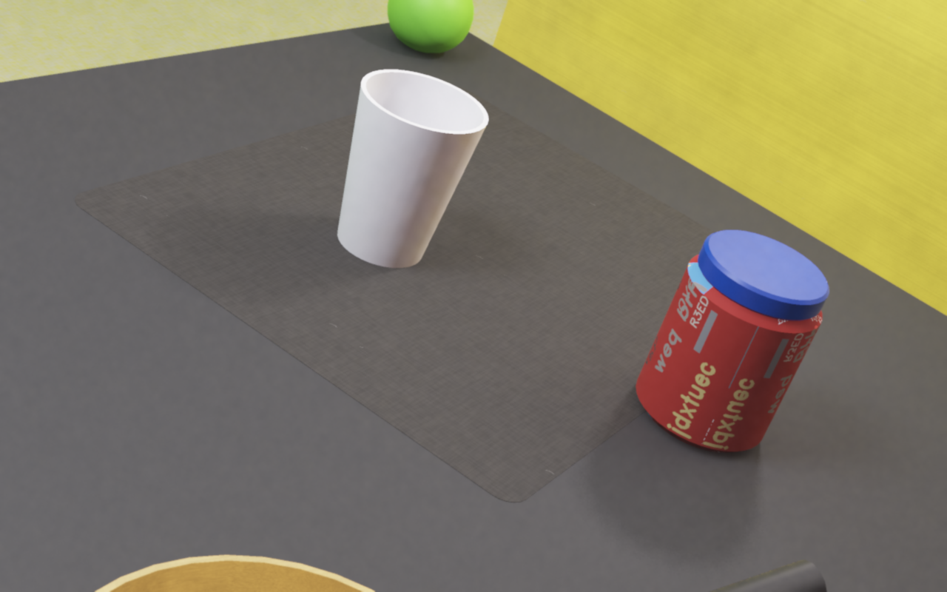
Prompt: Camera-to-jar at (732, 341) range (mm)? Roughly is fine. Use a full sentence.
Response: The jar at (732, 341) has a depth from the camera of 875 mm.

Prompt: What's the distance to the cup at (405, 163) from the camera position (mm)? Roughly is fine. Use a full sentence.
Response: The estimated depth of the cup at (405, 163) from the camera is 941 mm.

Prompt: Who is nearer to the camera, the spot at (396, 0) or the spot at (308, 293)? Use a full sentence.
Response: In the comparison between the spot at (396, 0) and the spot at (308, 293), the closer to the camera is the spot at (308, 293).

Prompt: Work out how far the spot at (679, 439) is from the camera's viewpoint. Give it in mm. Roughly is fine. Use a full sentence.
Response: The spot at (679, 439) is at a depth of 920 mm.

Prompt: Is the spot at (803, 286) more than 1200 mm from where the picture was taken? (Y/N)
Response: N

